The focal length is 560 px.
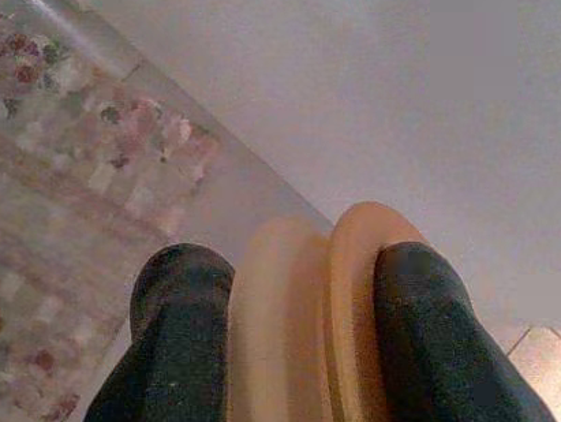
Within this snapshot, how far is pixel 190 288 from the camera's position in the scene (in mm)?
77

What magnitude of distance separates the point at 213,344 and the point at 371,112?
30.5 centimetres

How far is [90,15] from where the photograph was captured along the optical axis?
2.240 ft

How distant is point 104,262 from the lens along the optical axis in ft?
2.132

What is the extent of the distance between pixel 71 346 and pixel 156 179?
0.224 metres

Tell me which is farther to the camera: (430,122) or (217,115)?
(217,115)

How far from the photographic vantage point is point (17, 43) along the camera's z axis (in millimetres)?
672

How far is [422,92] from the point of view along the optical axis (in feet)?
0.962

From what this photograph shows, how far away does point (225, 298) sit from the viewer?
3.11 inches

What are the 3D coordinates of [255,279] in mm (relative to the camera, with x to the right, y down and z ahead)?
(-4, 10, 82)

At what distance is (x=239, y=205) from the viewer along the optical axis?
0.679 m

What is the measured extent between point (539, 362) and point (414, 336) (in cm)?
70.9

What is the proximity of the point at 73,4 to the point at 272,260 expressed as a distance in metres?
0.702

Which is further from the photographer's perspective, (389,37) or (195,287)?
(389,37)

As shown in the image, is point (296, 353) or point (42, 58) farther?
point (42, 58)

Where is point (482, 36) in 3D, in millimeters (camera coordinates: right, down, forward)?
(80, -69, 226)

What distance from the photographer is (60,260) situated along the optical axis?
2.112ft

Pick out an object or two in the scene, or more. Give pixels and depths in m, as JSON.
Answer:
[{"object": "small tan jar", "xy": [310, 391], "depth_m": 0.066}]
